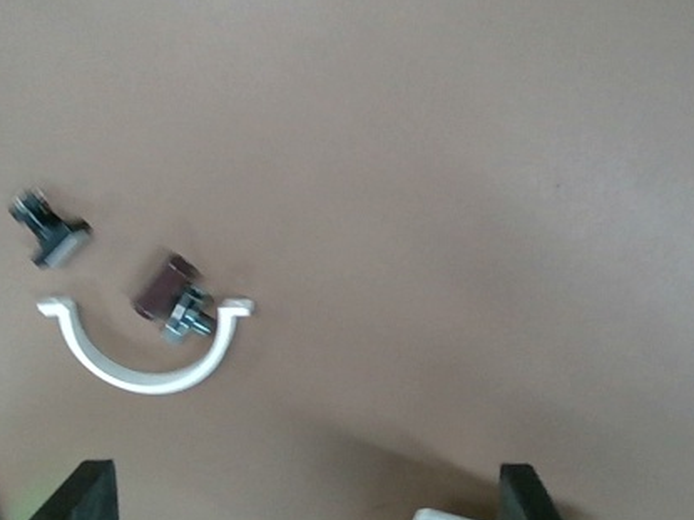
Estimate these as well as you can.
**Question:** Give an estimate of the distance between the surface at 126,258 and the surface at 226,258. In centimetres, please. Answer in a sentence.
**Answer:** They're about 9.6 cm apart.

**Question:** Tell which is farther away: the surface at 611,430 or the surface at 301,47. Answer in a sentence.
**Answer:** The surface at 611,430 is more distant.

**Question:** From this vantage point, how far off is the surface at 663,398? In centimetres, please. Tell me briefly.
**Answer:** Around 65.4 cm.

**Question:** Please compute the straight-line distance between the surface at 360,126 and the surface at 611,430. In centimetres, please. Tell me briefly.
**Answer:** About 40.4 cm, straight-line.

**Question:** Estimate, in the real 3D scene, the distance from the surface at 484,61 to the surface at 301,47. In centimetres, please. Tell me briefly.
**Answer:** Best guess: 15.7 cm.

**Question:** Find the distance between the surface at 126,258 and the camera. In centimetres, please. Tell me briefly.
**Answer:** Depth: 61.3 cm.

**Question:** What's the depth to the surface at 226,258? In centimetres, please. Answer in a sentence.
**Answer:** The surface at 226,258 sits about 61.2 cm away.

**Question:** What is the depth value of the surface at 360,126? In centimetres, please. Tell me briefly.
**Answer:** Close to 57.3 cm.

